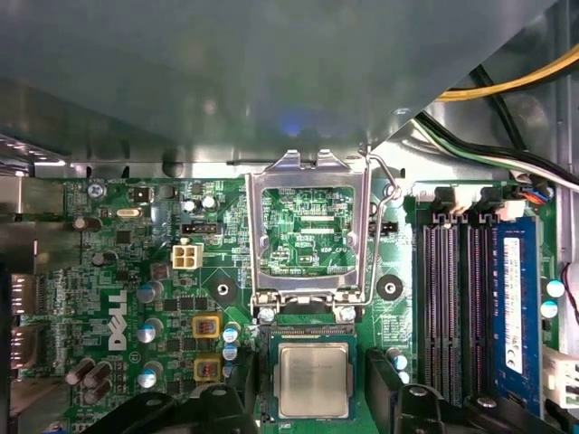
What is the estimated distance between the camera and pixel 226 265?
160 mm

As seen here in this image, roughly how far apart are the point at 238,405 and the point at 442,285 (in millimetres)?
105

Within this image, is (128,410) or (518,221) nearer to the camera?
(128,410)

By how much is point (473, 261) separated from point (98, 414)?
17.9 cm

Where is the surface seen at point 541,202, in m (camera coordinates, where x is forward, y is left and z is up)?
(0.153, -0.109, 0.008)

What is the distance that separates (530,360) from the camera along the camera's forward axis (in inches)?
5.30

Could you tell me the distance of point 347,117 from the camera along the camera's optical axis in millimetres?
102

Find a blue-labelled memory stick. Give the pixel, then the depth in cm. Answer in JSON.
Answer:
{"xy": [516, 298], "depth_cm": 14.2}

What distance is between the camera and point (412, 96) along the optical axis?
85mm

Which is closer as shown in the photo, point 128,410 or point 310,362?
point 128,410

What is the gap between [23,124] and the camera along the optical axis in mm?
107

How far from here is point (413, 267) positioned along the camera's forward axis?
0.163 m

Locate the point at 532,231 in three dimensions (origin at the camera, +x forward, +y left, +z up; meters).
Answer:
(0.135, -0.092, -0.004)

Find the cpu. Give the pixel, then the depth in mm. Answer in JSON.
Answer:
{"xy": [312, 380], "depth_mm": 152}

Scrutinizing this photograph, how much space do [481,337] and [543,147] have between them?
0.100 m

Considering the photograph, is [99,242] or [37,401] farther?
[99,242]

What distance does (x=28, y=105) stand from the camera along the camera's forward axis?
9.0 centimetres

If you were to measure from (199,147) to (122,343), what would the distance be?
0.305 feet

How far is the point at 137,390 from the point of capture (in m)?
0.156

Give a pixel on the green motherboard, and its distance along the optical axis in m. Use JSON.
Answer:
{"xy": [127, 271], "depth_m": 0.157}
